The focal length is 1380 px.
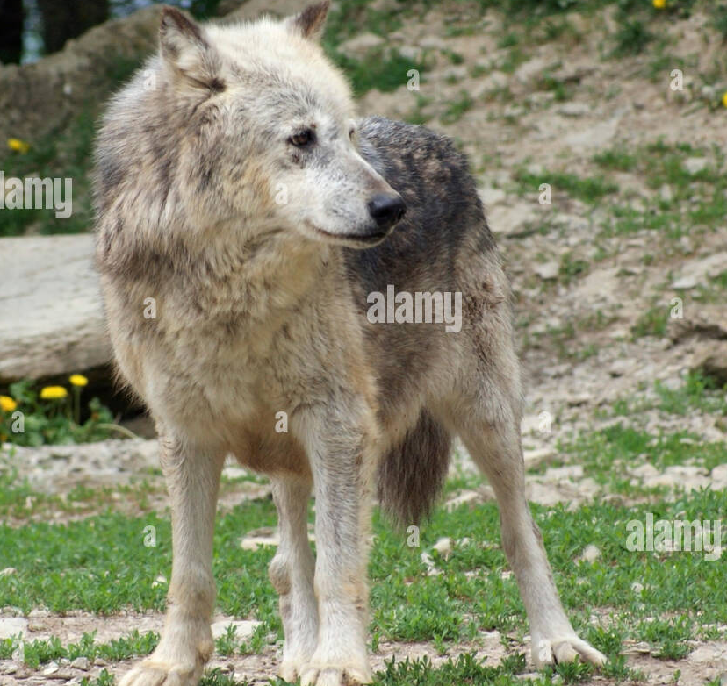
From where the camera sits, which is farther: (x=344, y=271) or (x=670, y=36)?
(x=670, y=36)

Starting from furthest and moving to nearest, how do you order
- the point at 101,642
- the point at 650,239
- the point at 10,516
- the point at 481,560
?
the point at 650,239 → the point at 10,516 → the point at 481,560 → the point at 101,642

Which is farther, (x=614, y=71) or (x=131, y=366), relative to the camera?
(x=614, y=71)

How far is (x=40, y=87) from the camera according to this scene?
15478 millimetres

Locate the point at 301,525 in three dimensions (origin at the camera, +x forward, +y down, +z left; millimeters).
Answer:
(5588, 738, 250)

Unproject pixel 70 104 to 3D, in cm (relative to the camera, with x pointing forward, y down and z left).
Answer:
(1534, -263, 323)

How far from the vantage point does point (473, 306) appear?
5824 mm

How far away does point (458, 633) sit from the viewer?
18.8 ft

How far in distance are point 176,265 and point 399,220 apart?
799 millimetres

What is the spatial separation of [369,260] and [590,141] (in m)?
7.88

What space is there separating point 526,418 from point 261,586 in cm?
378

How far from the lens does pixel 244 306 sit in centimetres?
477

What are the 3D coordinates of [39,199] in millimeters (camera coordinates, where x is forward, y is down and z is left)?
(14423, -1488, 3350)

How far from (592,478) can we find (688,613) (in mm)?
2612

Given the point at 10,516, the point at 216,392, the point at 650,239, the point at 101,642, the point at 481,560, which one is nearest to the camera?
the point at 216,392

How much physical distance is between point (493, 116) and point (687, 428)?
508 cm

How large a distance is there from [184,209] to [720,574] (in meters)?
3.05

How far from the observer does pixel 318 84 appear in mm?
4873

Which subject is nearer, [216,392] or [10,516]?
[216,392]

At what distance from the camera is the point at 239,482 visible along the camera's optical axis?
9.25 metres

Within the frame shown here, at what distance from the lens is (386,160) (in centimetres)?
573

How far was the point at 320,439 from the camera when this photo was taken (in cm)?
491

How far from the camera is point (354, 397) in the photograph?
4976 millimetres
